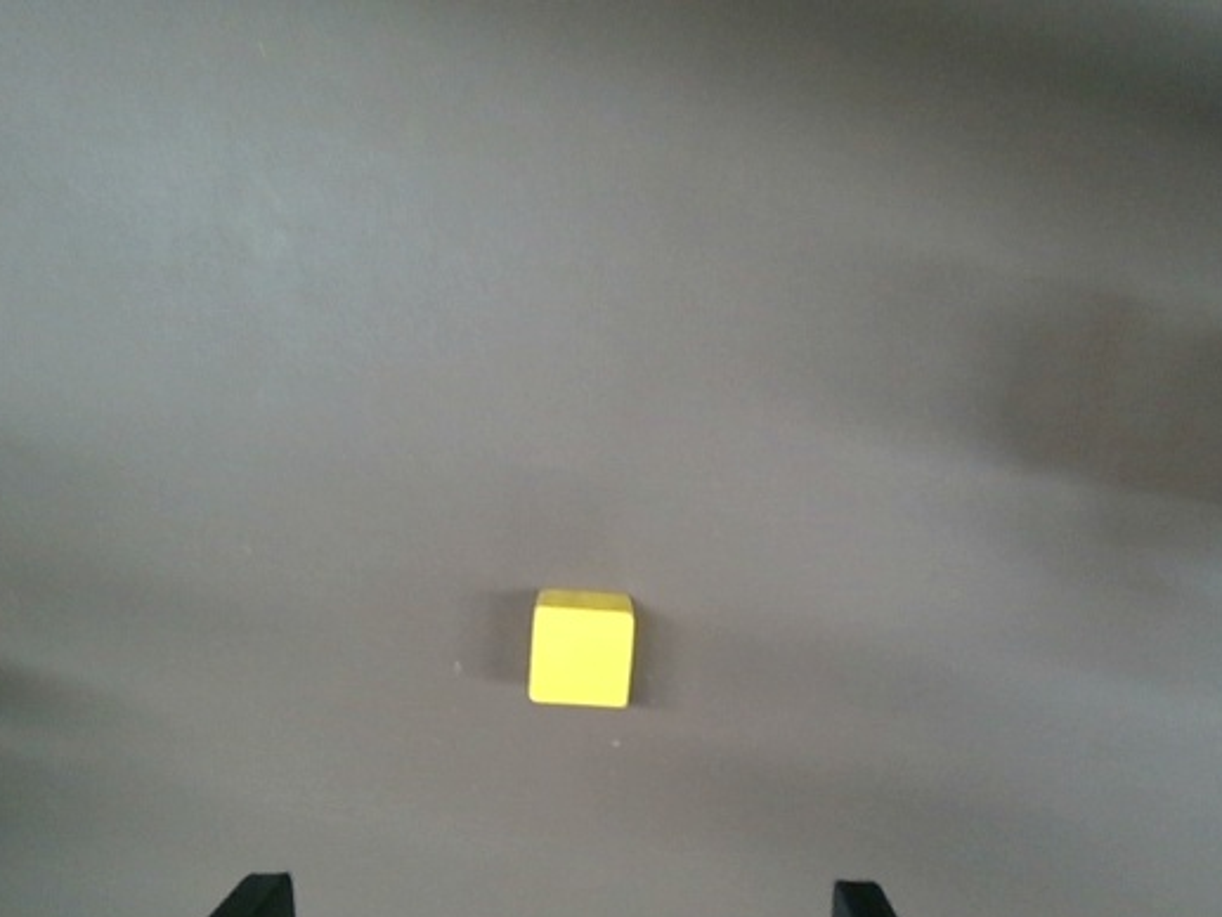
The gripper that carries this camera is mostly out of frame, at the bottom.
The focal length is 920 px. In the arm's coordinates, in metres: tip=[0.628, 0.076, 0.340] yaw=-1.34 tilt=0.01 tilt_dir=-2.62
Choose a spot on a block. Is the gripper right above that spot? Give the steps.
Block: pixel (585, 648)
Where the gripper would land: (602, 615)
Gap right in the image ≈ -0.009 m
Gap up in the image ≈ -0.017 m
Image right, in the arm's axes = (cos(yaw), sin(yaw)) = (cos(-1.34), sin(-1.34)) = (0.229, -0.973)
Image up, in the arm's axes = (-sin(yaw), cos(yaw)) = (0.973, 0.229)
Move = gap right · image right + gap up · image up = -0.009 · (0.229, -0.973) + (-0.017) · (0.973, 0.229) = (-0.019, 0.005) m
Goal = tip + move = (0.628, 0.076) + (-0.019, 0.005) = (0.609, 0.081) m
Length of the move = √((-0.019)² + 0.005²) = 0.01965 m
Lined up (within 0.02 m)? 0.01965 < 0.02, so yes
